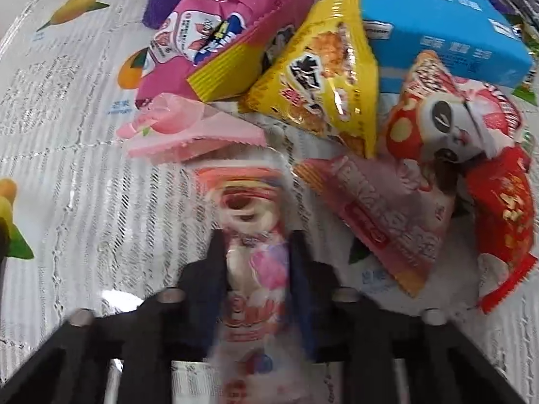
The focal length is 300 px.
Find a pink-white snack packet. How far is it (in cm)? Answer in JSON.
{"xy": [173, 129], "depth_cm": 11.8}
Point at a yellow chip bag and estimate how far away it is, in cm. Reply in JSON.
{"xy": [319, 85], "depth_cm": 10.8}
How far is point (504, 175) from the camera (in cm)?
10.2
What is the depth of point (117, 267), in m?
0.119
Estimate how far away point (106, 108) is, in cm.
16.9
